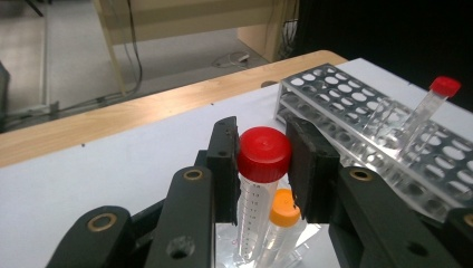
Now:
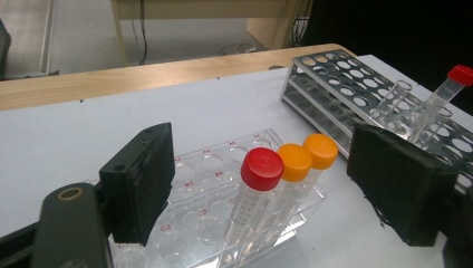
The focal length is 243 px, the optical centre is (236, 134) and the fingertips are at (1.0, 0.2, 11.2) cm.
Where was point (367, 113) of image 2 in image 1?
[358, 130]
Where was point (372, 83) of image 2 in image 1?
[360, 96]
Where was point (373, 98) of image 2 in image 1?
[362, 113]
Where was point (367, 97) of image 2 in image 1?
[357, 113]
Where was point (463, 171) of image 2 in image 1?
[456, 181]
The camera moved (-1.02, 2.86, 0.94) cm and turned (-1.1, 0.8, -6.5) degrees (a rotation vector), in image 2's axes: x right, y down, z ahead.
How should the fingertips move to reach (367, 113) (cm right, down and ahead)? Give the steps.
Same point in image 1: (358, 130)
Lens distortion: small
Corrected for the turn = (358, 130) rotated by (1.1, -0.8, 6.5) degrees = (354, 139)
Disparity in y = 139 − 113 = 26 px
Pixels from centre = 139 − 134 = 5 px
Depth = (focal length × move down − pixels from centre × move ahead) / disparity = (243 × 2.86 − 5 × 0.94) / 26 = (694.98 − 4.7) / 26 = 690.28 / 26 = 26.5 cm
Right of the camera = (x − centre x) × depth / focal length = (367 − 236) × 26.5 / 243 = 14.3 cm
Down from the camera = (y − centre y) × depth / focal length = (113 − 134) × 26.5 / 243 = -2.3 cm
From the fingertips = (right, down, depth) − fingertips = (14.3, -2.3, 26.5) − (1.0, 0.2, 11.2) = (13.3, -2.5, 15.3) cm
If I closed now, would that point be between the fingertips? no
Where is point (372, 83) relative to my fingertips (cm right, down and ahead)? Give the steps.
Same point in image 1: (360, 96)
Lens distortion: small
Corrected for the turn = (360, 96) rotated by (1.1, -0.8, 6.5) degrees = (360, 106)
Disparity in y = 106 − 83 = 23 px
Pixels from centre = 106 − 134 = -28 px
Depth = (focal length × move down − pixels from centre × move ahead) / disparity = (243 × 2.86 − (-28) × 0.94) / 23 = (694.98 − (-26.32)) / 23 = 721.3 / 23 = 31.4 cm
Right of the camera = (x − centre x) × depth / focal length = (372 − 236) × 31.4 / 243 = 17.6 cm
Down from the camera = (y − centre y) × depth / focal length = (83 − 134) × 31.4 / 243 = -6.6 cm
From the fingertips = (right, down, depth) − fingertips = (17.6, -6.6, 31.4) − (1.0, 0.2, 11.2) = (16.6, -6.8, 20.2) cm
If I closed now, would that point be between the fingertips? no
